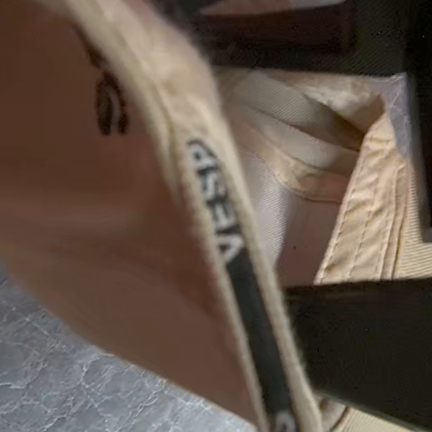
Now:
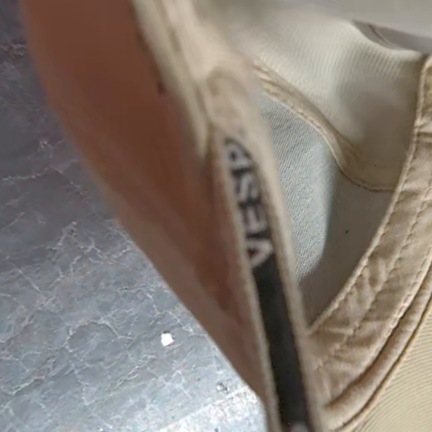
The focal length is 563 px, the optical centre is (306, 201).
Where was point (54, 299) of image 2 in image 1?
[63, 339]
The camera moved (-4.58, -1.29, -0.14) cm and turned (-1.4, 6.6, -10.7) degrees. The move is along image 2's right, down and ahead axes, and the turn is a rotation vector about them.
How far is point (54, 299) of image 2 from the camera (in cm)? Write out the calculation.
Same point in image 1: (63, 339)
Lens distortion: small, but non-square pixels can throw off triangulation
Depth: about 28.8 cm
